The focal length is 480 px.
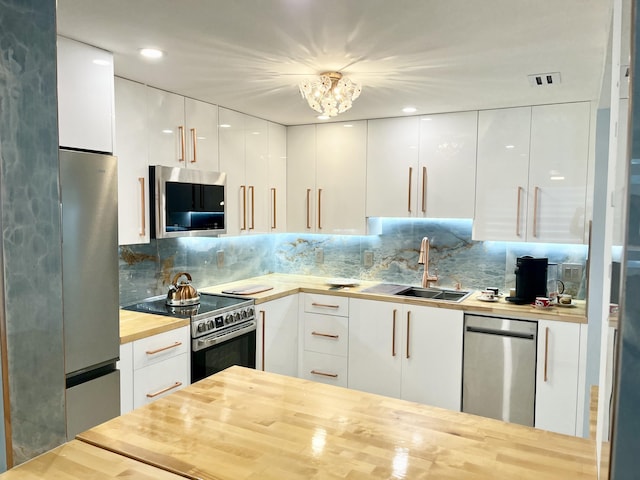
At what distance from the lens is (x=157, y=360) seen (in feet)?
8.47

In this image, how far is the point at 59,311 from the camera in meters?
1.32

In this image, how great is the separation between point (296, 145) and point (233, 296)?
4.97ft

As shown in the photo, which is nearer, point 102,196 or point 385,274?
point 102,196

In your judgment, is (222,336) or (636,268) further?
(222,336)

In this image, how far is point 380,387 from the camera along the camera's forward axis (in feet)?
11.8

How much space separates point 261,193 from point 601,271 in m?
2.50

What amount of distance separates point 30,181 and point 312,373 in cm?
302

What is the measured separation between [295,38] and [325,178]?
2.10m

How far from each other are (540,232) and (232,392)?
8.41 ft

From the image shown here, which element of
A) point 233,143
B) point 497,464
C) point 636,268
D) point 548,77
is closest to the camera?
point 636,268

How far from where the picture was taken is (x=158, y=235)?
2.92 m

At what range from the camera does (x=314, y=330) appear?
152 inches

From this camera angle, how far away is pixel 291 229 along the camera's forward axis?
14.0 feet

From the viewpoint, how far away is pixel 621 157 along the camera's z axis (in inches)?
34.1

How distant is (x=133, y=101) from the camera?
2791 mm

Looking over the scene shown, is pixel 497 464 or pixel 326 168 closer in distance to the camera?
pixel 497 464

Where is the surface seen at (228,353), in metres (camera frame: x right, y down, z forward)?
(-0.60, 0.74, 3.12)

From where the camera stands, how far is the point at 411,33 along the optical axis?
197 cm

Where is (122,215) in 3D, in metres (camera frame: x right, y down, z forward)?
(-1.13, -0.14, 2.73)

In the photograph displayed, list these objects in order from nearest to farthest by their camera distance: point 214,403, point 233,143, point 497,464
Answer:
point 497,464 < point 214,403 < point 233,143

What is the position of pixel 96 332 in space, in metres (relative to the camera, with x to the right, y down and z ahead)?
(-1.01, 0.42, 2.17)

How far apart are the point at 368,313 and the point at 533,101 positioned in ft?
6.12
